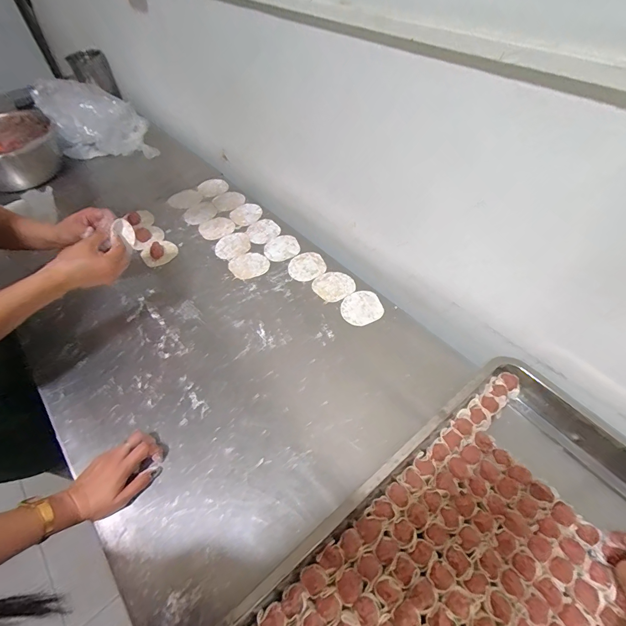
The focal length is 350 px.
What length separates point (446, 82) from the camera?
2.051 feet

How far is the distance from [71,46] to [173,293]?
561 millimetres

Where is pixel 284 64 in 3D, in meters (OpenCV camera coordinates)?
(-0.088, -0.778, 1.087)

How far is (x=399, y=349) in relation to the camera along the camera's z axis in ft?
2.066

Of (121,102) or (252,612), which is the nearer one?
(252,612)

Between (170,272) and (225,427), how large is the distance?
15.94 inches

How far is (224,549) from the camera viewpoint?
0.459 m

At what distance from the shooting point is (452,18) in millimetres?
551

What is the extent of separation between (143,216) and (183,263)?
21.7cm

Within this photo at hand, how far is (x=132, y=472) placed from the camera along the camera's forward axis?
0.502 metres

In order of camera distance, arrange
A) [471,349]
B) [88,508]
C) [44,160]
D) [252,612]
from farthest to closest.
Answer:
[44,160], [471,349], [88,508], [252,612]

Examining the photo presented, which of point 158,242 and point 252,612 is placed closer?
point 252,612

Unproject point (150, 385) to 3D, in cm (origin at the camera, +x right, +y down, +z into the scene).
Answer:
(-28.5, 12.8, 61.0)

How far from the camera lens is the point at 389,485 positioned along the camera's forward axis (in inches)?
18.55

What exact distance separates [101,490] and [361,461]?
1.209ft

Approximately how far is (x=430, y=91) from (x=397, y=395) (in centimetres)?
55.2

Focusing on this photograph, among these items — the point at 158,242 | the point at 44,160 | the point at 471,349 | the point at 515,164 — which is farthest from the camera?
the point at 44,160

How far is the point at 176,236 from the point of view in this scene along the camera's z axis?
0.855 metres

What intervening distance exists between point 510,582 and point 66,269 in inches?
28.40

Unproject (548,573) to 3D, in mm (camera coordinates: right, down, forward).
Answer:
(275, 305, 406)

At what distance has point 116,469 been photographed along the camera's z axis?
0.495m

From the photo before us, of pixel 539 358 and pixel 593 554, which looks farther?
pixel 539 358

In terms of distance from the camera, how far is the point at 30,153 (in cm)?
99.9
